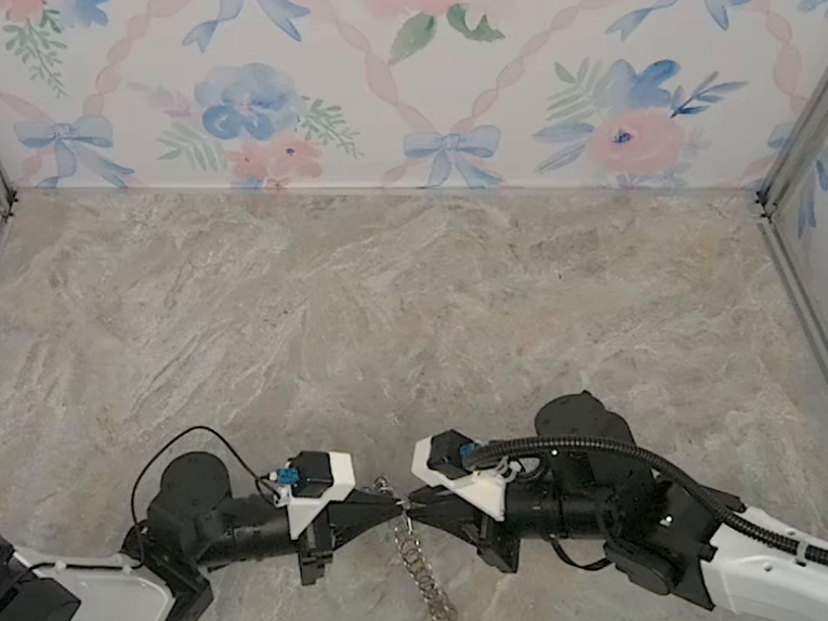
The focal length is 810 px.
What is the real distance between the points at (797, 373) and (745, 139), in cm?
36.4
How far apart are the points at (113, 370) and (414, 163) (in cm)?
53.6
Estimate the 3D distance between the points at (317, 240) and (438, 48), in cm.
31.9
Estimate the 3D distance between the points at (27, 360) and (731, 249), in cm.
98.9
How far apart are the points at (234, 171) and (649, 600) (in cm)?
80.1
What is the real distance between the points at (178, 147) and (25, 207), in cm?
25.4
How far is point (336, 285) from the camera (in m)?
1.130
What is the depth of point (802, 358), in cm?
105.6
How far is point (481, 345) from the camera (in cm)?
106.4
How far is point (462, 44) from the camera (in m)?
1.072
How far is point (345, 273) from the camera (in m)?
1.142
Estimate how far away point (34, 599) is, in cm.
47.4
